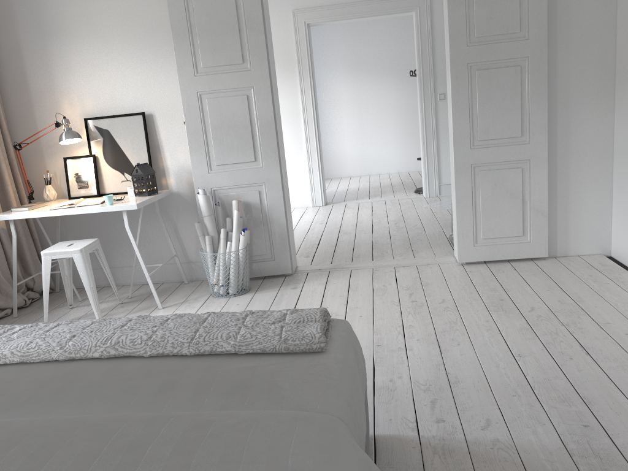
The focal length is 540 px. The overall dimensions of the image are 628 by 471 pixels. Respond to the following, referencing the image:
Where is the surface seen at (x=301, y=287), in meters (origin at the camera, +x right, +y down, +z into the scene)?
(-0.09, 0.40, 4.05)

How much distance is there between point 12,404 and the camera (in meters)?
1.55

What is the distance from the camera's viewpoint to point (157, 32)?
408 centimetres

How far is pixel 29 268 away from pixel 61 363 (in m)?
2.93

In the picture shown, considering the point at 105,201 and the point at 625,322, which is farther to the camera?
the point at 105,201

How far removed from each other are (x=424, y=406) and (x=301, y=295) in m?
1.68

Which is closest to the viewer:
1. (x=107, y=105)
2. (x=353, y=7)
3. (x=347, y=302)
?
(x=347, y=302)

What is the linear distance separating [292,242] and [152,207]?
3.85 feet

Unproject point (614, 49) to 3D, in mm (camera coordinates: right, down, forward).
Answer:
(2092, -1284, 3790)

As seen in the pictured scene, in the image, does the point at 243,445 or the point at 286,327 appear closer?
the point at 243,445

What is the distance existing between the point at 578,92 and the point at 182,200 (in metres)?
3.07

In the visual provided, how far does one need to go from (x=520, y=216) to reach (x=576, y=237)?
0.47m

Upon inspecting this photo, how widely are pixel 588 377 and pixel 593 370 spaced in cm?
8

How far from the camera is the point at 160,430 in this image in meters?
1.26

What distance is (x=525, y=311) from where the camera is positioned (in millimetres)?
3209

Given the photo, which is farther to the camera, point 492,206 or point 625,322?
point 492,206

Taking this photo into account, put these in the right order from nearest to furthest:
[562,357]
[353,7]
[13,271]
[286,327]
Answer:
[286,327] → [562,357] → [13,271] → [353,7]

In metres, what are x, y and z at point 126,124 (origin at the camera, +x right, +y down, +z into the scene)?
(-1.45, -0.85, 4.22)

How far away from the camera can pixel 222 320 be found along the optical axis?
1.90 meters

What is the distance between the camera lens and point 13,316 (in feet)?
13.3

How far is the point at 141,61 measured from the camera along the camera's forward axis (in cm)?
414

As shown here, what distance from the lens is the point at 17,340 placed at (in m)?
1.90

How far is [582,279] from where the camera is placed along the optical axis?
3.63 meters
